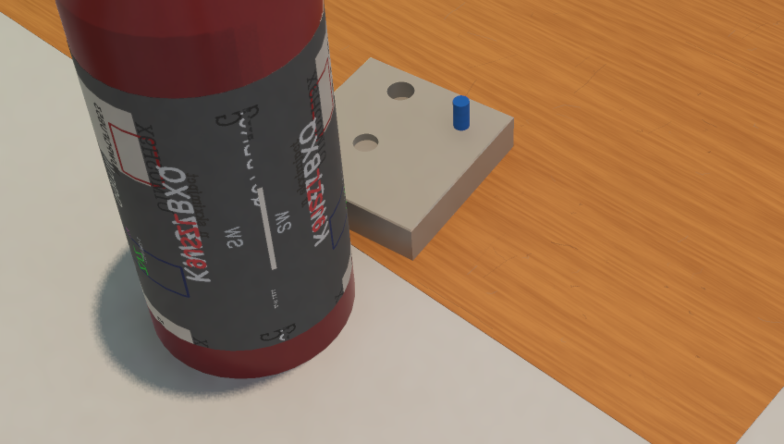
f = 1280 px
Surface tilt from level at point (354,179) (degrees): 0
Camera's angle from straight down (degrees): 43
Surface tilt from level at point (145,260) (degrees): 90
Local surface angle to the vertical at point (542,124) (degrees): 90
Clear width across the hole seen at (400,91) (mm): 10
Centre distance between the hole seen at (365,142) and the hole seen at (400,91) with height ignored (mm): 30
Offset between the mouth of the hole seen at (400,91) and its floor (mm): 8
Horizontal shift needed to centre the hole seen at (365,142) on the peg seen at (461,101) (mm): 35
